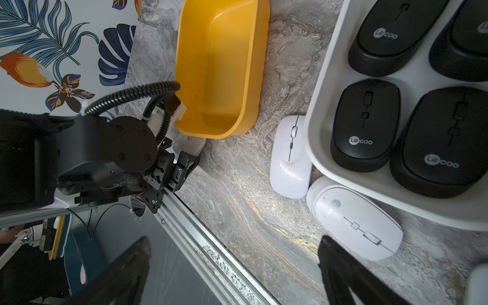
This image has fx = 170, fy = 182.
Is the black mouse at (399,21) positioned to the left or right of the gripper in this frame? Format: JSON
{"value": "right"}
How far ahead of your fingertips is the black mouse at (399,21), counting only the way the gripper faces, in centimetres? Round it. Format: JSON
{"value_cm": 14}
